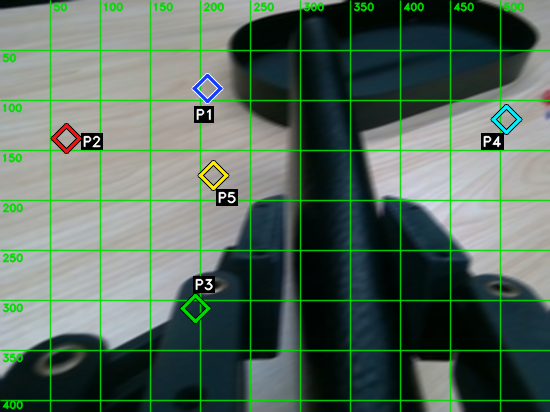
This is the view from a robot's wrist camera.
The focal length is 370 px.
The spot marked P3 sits 66 millimeters from the camera.
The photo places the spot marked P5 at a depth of 236 millimeters.
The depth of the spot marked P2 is 261 millimeters.
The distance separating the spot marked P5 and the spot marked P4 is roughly 231 millimeters.
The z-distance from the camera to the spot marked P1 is 309 millimeters.
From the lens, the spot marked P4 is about 283 millimeters away.
